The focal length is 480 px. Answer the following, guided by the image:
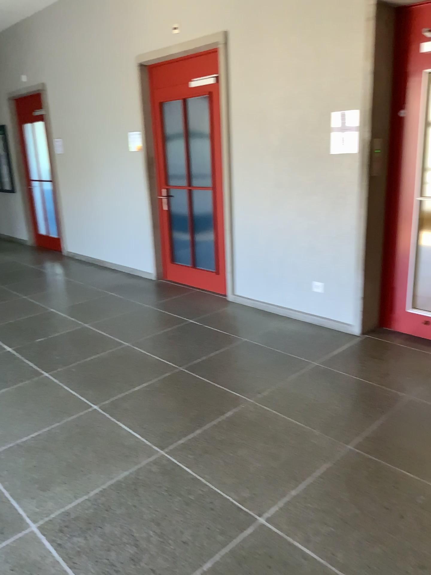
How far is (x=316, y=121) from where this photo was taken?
373 cm

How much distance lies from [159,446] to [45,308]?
2801 mm

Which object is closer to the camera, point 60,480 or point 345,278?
point 60,480

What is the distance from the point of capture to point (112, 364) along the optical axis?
3.52 m

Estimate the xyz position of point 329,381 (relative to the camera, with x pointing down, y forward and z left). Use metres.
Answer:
(0.65, 3.11, -0.75)

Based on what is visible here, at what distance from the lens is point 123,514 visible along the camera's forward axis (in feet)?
6.74

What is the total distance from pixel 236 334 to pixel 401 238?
1510mm

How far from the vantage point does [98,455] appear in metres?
2.46

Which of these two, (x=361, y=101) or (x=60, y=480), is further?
(x=361, y=101)

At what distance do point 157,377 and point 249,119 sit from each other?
7.86 feet

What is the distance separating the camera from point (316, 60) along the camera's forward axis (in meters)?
3.62

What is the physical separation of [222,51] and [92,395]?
10.3ft

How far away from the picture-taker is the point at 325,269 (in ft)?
13.0

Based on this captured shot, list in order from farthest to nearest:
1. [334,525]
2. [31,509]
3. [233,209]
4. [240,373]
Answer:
[233,209], [240,373], [31,509], [334,525]

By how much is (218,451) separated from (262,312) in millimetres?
2124

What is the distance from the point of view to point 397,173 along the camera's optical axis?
3592mm

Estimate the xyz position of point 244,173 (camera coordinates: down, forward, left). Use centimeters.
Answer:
(-99, 439, -28)

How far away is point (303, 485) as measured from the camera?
218 cm

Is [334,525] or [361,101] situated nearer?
[334,525]

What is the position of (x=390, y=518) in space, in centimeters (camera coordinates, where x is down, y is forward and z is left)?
(98, 196, -72)

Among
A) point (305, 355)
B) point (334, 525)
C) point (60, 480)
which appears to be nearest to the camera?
point (334, 525)

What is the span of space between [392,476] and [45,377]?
2324 mm

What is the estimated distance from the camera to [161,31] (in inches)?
188
